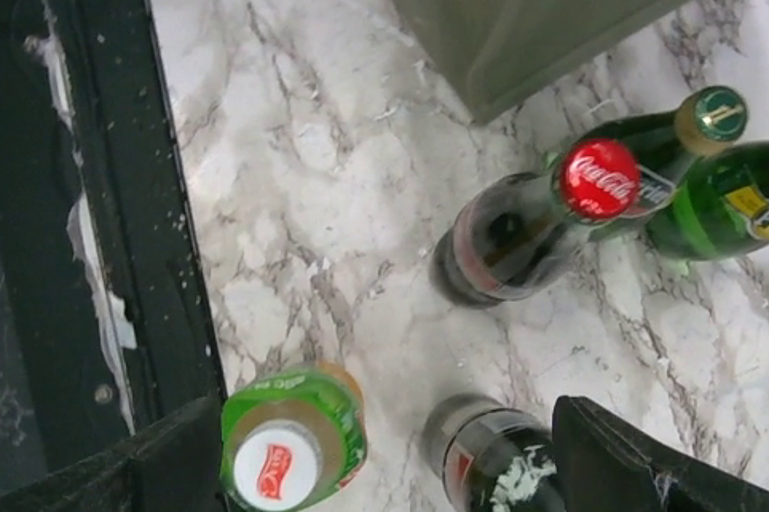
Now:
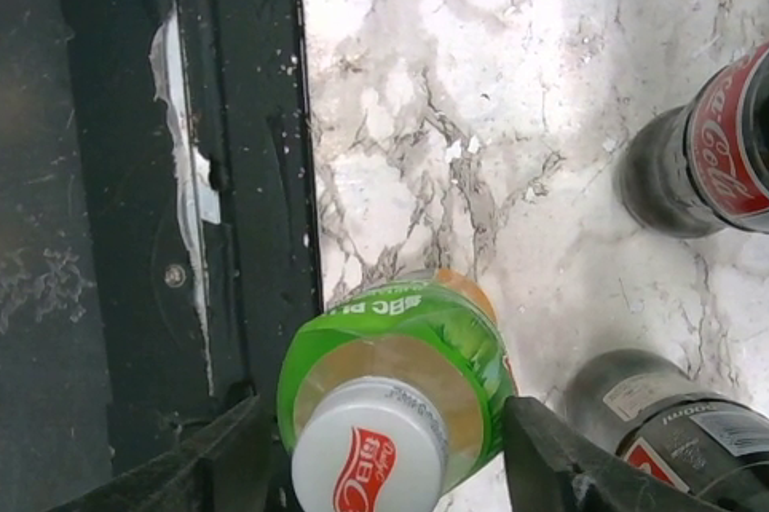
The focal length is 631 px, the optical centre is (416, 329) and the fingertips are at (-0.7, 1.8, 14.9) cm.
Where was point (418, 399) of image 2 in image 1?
[304, 430]
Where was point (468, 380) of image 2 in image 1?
[333, 422]
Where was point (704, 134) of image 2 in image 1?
[459, 247]
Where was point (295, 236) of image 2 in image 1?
[199, 349]
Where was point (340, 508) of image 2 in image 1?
[261, 489]
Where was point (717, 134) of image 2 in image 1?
[462, 247]
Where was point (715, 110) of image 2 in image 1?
[460, 233]
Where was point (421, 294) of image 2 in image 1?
[305, 375]
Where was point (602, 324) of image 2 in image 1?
[440, 379]
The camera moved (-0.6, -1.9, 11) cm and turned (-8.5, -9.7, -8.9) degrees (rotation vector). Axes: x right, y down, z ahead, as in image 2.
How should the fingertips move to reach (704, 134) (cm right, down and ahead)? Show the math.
In image 1: (459, 247)
Lens distortion: small
With the camera's turn undone = (459, 247) rotated by (8.5, 9.7, 8.9) degrees = (592, 162)
Shift in x = 592 - 704 = -112 px
Pixels from centre = 592 - 416 = 176 px
Depth = (focal length * move right - pixels from centre * move ahead) / shift = (631 * (-0.6) - 176 * 11) / (-112) = (-378.6 - 1936) / (-112) = -2314.6 / (-112) = 20.7 cm
Right of the camera ~ 9.6 cm
Down from the camera ~ -6.5 cm
Offset = (right, down, depth) - fingertips = (9.6, -6.5, 20.7) - (-0.7, 1.8, 14.9) = (10.3, -8.3, 5.8) cm
Would closing now pinch that exact spot? no
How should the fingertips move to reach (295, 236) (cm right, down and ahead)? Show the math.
In image 1: (199, 349)
Lens distortion: small, but there's too little parallax to triangulate reliably
Estimated depth ~ 33.5 cm
Right of the camera = (x - centre x) * depth / focal length = (295 - 416) * 33.5 / 631 = -6.4 cm
Down from the camera = (y - centre y) * depth / focal length = (236 - 329) * 33.5 / 631 = -4.9 cm
Offset = (right, down, depth) - fingertips = (-6.4, -4.9, 33.5) - (-0.7, 1.8, 14.9) = (-5.7, -6.7, 18.6) cm
Would closing now pinch that exact spot? no
